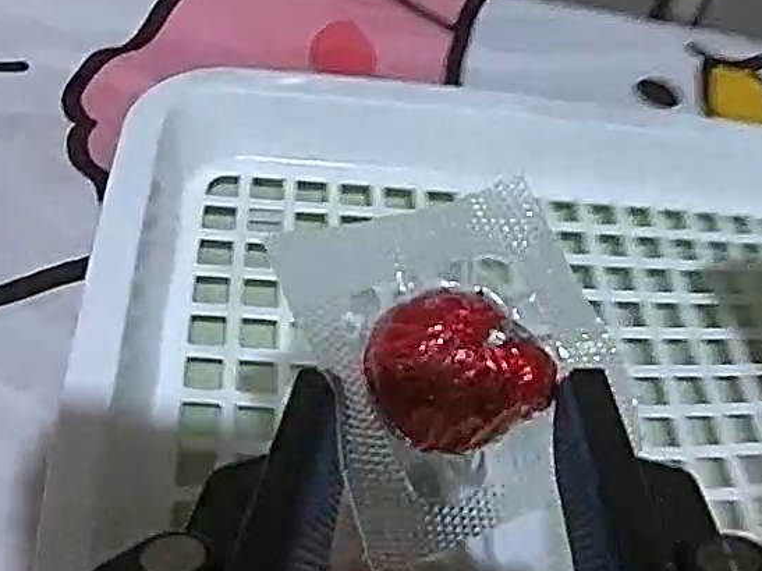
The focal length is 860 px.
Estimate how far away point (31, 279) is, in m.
0.255
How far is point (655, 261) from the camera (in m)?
0.310
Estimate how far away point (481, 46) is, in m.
0.400
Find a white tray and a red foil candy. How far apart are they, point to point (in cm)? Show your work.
White tray: pixel (127, 316), depth ≈ 22.2 cm
Red foil candy: pixel (454, 368), depth ≈ 12.0 cm
Offset in the image plane ≈ 8.9 cm
Depth offset = 22.2 - 12.0 = 10.2 cm
Total distance = √(offset in the image plane² + depth offset²) = √(8.9² + 10.2²) = 13.5 cm
